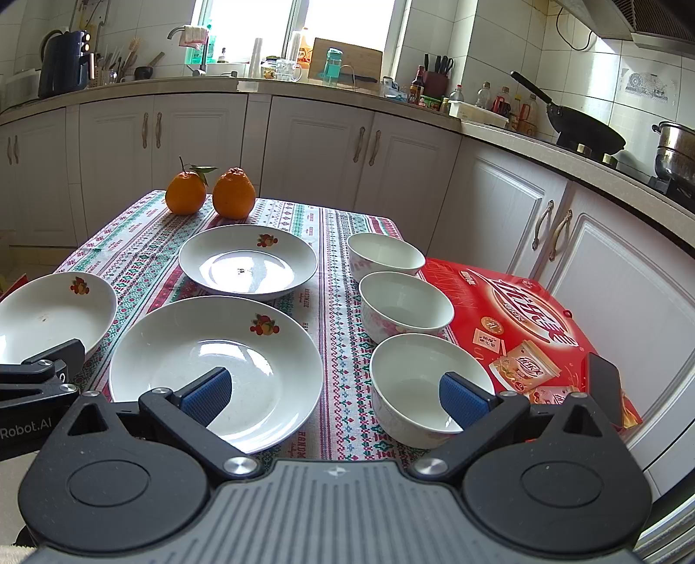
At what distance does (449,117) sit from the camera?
1.054 meters

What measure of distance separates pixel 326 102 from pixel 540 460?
4.023 ft

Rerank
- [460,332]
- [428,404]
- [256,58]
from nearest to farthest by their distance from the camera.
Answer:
[428,404] < [460,332] < [256,58]

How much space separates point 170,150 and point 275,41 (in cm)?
87.0

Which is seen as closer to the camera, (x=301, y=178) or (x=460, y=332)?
(x=460, y=332)

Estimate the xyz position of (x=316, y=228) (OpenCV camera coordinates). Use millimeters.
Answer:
(-37, -129, 596)

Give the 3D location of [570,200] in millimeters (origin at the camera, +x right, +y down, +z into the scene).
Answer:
(586, -245, 626)

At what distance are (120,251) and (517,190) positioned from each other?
995 mm

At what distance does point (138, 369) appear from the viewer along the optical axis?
0.785 feet

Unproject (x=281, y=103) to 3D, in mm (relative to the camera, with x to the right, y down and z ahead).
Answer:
(-199, -704, 1005)

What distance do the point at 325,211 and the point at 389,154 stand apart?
0.656m

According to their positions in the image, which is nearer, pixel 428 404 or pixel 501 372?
pixel 428 404

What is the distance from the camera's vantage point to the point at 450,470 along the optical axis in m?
0.056

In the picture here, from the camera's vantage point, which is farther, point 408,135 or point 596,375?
point 408,135

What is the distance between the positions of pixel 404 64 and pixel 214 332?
5.553ft

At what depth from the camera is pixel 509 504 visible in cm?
4.2

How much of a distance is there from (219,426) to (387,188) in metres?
1.191

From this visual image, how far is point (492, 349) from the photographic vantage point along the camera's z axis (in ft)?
1.348

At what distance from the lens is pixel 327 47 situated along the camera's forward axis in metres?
1.231

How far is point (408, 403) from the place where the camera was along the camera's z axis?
0.926 feet

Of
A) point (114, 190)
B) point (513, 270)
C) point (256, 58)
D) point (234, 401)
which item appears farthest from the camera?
point (256, 58)

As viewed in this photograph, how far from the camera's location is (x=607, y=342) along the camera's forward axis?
1.666 feet

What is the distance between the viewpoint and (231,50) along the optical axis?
125.0 centimetres
